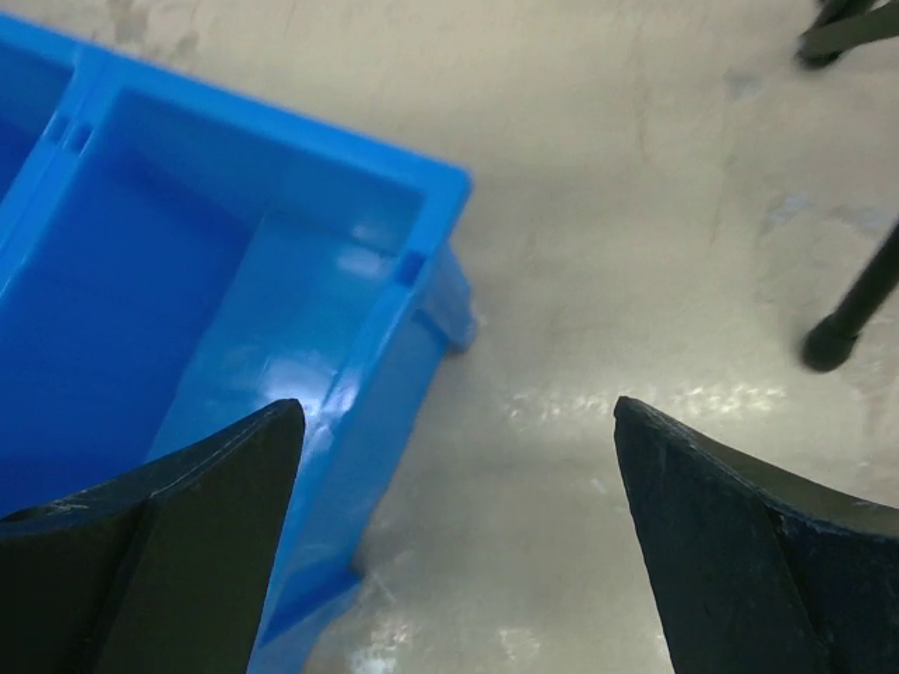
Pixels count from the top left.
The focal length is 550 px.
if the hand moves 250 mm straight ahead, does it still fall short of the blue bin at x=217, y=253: no
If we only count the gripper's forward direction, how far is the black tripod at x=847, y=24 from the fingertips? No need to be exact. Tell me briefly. 159 mm.
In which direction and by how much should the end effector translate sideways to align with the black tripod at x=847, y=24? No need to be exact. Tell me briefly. Just about 157 mm to the right.
